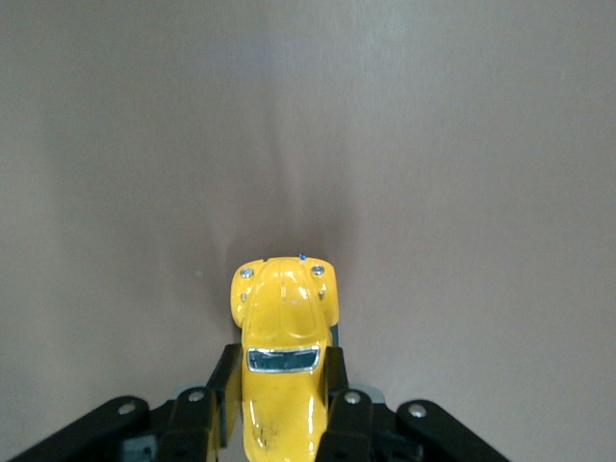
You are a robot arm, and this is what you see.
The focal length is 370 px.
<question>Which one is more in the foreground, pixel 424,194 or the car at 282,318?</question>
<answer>the car at 282,318</answer>
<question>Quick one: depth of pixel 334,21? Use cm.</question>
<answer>17 cm</answer>
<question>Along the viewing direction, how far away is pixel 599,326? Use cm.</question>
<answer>18 cm</answer>
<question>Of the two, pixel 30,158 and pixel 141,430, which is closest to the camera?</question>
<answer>pixel 141,430</answer>
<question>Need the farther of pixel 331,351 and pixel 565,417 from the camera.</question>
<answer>pixel 565,417</answer>
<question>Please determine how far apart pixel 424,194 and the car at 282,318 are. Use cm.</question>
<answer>9 cm</answer>
